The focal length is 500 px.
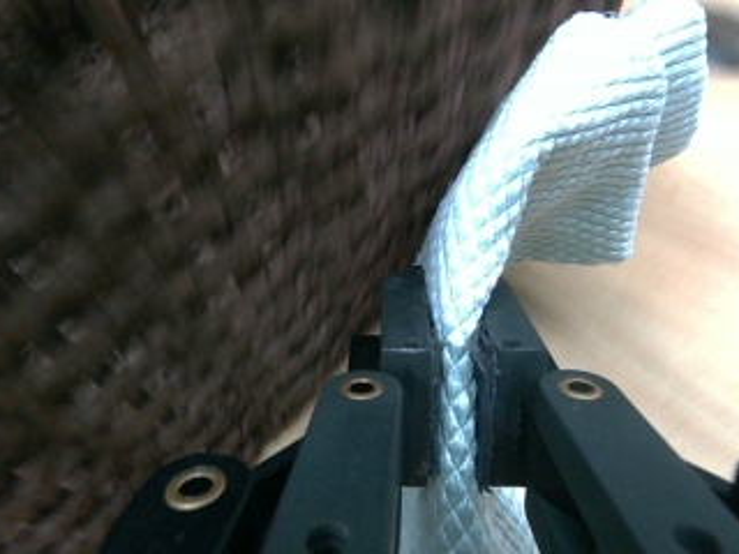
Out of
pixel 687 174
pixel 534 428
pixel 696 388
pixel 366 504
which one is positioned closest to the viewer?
pixel 366 504

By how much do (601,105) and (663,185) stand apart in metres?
0.116

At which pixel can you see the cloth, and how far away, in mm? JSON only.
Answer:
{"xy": [587, 139], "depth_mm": 87}

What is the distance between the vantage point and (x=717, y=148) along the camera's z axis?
187mm

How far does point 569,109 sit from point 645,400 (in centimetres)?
9.7

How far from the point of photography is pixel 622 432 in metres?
0.059

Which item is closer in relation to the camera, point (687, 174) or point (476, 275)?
point (476, 275)

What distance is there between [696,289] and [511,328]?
4.47 inches

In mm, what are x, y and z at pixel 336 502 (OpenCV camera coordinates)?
(-3, 23, 51)

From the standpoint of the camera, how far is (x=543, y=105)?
8.5 centimetres

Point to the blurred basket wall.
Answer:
(139, 208)

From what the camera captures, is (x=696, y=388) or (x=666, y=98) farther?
(x=696, y=388)

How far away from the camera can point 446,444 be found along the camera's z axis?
0.271ft

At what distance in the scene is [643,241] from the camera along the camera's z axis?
0.168 meters

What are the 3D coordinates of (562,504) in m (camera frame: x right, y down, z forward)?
(0.025, 0.030, 0.064)

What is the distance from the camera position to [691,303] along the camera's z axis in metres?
0.155

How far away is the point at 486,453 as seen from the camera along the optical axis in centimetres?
7.9

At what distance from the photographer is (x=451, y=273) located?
0.288 feet

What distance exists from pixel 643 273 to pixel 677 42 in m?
0.089
